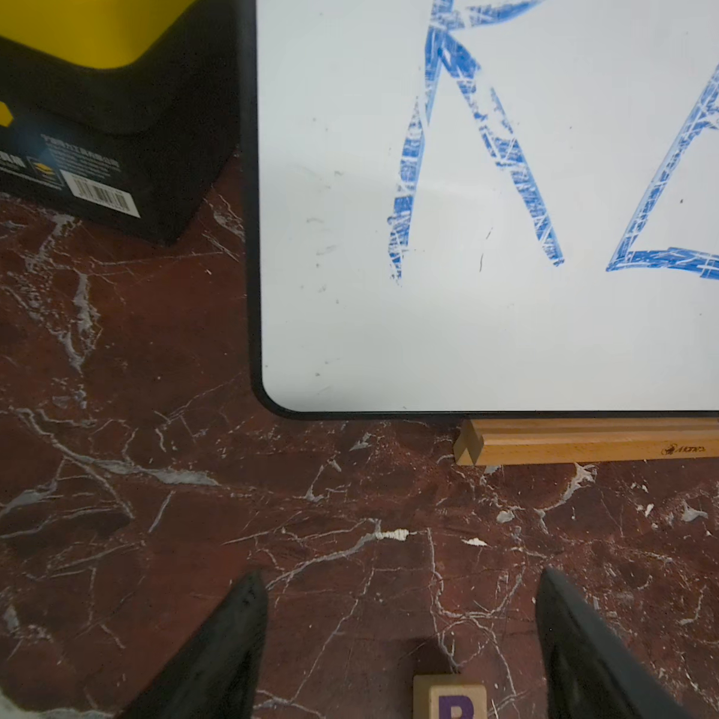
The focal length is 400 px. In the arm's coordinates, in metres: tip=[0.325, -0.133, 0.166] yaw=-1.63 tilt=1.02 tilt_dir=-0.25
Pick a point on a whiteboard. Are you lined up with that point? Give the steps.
Whiteboard: at (572, 348)
Going straight down, the gripper lands at: (320, 596)
Gap right in the image: about 0.115 m
Gap up in the image: about 0.111 m
Image right, in the arm's axes = (cos(yaw), sin(yaw)) = (cos(-1.63), sin(-1.63)) = (-0.059, -0.998)
Image up, in the arm's axes = (-sin(yaw), cos(yaw)) = (0.998, -0.059)
Move = gap right * image right + gap up * image up = 0.115 * (-0.059, -0.998) + 0.111 * (0.998, -0.059) = (0.104, -0.121) m
Target = tip + move = (0.325, -0.133) + (0.104, -0.121) = (0.429, -0.254) m
Distance to move = sqrt(0.104^2 + (-0.121)^2) = 0.160 m
Lined up (within 0.02 m)? 0.160 >= 0.02, so no
